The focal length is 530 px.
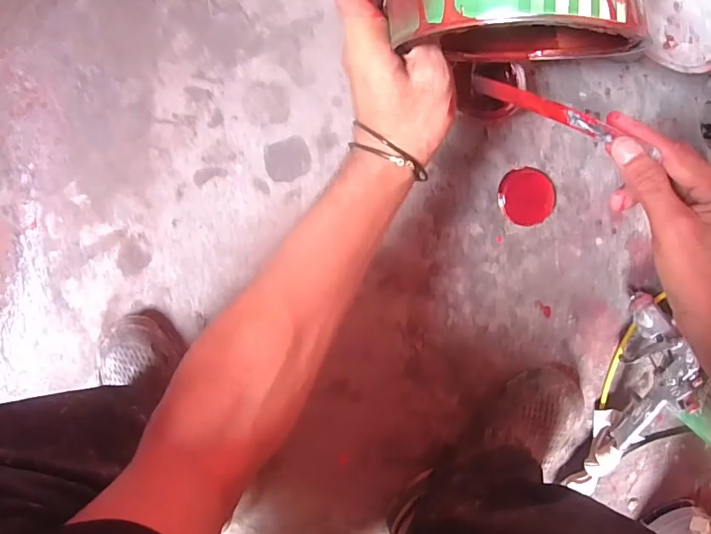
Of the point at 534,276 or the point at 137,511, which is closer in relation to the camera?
the point at 137,511

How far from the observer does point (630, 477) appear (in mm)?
579

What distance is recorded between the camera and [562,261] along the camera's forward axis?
1.718 feet

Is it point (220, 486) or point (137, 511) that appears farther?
point (220, 486)

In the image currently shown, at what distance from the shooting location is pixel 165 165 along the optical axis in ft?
1.692

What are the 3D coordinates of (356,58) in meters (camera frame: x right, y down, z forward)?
(0.000, -0.135, 0.319)

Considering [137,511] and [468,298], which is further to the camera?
[468,298]

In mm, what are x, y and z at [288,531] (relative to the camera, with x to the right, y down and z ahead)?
(-85, 323, 586)

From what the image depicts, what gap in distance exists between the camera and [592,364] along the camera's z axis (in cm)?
54.4

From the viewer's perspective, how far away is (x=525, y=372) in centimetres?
54.4

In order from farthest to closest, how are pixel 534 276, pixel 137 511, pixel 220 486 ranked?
pixel 534 276 → pixel 220 486 → pixel 137 511

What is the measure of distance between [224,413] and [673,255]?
0.280 metres

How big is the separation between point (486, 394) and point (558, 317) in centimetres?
11.6

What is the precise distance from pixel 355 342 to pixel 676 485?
1.631ft

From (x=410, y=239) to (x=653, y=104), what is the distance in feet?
1.040

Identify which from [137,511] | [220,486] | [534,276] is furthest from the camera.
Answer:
[534,276]

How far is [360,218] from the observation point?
0.333 metres

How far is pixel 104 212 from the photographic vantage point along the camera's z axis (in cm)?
52.5

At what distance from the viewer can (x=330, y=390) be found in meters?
0.558

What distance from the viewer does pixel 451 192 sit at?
519 millimetres

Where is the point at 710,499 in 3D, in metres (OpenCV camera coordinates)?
(0.530, 0.319, 0.587)

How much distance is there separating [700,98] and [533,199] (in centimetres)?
26.2

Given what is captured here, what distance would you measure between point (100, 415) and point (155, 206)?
22.3cm
